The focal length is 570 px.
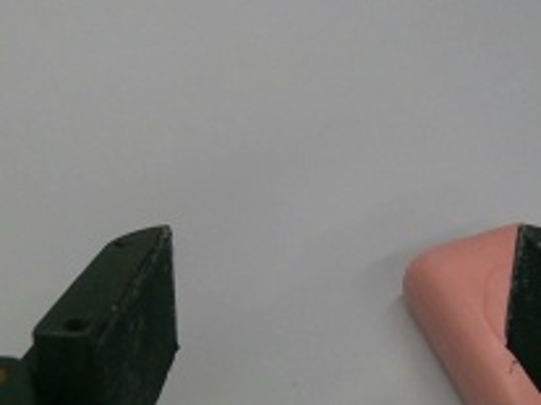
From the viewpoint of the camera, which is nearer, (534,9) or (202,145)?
(202,145)

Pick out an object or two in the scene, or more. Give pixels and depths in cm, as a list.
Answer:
- soap (461, 327): 17.9 cm

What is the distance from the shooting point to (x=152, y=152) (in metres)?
0.26

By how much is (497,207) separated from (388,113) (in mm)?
72

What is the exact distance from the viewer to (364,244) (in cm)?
23.0

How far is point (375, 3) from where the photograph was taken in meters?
0.34

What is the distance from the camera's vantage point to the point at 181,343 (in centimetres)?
20.2

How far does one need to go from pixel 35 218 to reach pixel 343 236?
0.13m

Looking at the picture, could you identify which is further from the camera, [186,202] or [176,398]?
[186,202]

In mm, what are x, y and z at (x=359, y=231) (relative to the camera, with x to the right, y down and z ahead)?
(37, 12, 234)

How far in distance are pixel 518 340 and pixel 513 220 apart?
0.16 metres

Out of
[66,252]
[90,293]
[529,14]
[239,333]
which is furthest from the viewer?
[529,14]

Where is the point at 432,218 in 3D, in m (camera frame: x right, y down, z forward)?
(0.069, 0.007, 0.239)

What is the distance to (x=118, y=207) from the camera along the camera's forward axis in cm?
24.1

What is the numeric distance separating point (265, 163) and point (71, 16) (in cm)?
15.7

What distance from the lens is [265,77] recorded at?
0.30 metres

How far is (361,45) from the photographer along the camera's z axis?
0.32 meters

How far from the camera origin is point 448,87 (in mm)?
294
